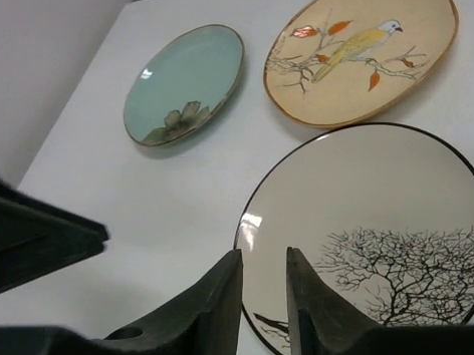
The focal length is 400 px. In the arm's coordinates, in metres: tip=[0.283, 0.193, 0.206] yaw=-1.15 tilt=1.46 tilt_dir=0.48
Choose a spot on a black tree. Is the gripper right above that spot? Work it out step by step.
Black tree: at (427, 275)
Where the gripper would land: (389, 353)
Gap right in the picture ≈ 0.038 m
Gap up in the picture ≈ 0.048 m
Picture right, in the arm's axes = (cos(yaw), sin(yaw)) = (cos(-1.15), sin(-1.15)) = (0.408, -0.913)
Picture up, in the arm's axes = (-sin(yaw), cos(yaw)) = (0.913, 0.408)
Move = gap right × picture right + gap up × picture up = 0.038 × (0.408, -0.913) + 0.048 × (0.913, 0.408) = (0.059, -0.015) m
Goal = tip + move = (0.283, 0.193) + (0.059, -0.015) = (0.342, 0.178) m
Distance to move = √(0.059² + (-0.015)²) = 0.061 m
Lined up (within 0.02 m)? 0.061 ≥ 0.02, so no
